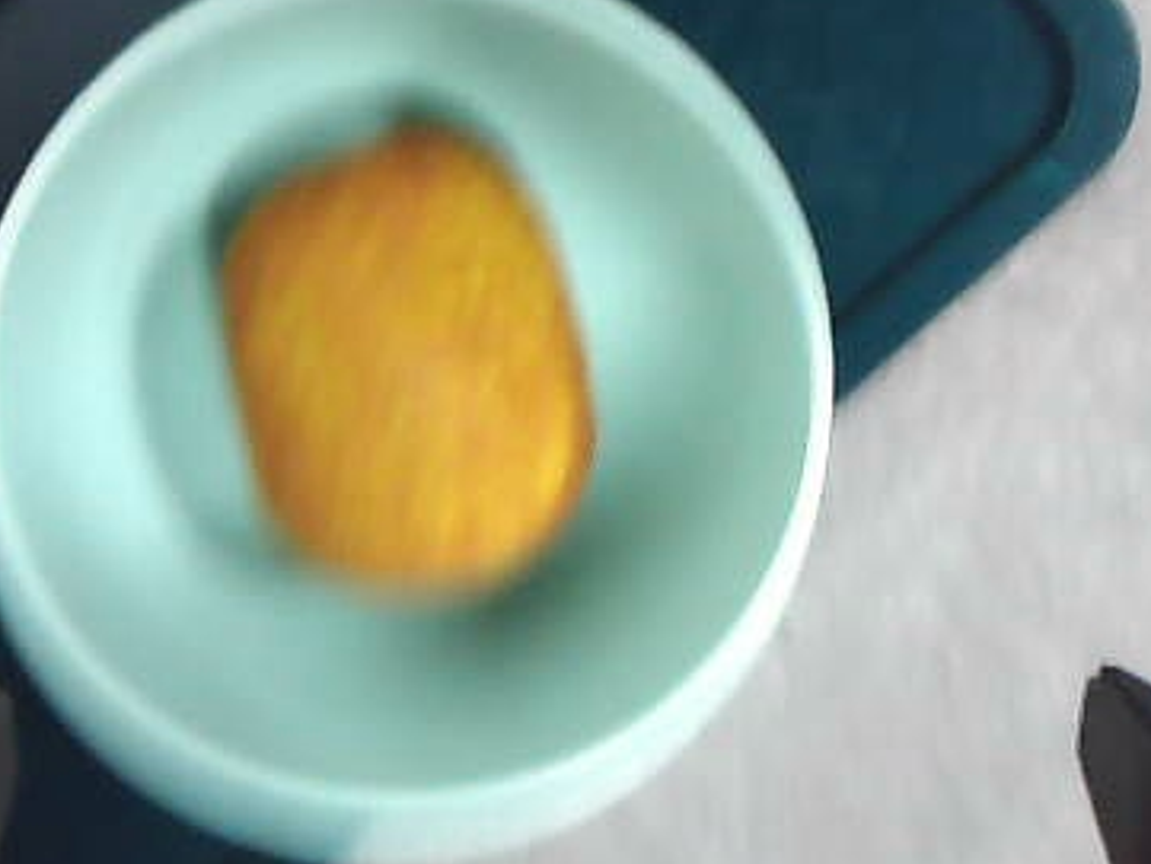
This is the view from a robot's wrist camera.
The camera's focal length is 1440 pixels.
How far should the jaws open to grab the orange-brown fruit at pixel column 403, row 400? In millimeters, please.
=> Something like 53 mm.
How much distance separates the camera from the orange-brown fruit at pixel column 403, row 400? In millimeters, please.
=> Roughly 215 mm from the viewpoint.
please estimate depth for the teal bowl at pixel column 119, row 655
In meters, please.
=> Roughly 0.211 m.
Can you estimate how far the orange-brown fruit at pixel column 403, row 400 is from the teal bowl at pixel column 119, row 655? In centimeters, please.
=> They're about 5.5 cm apart.
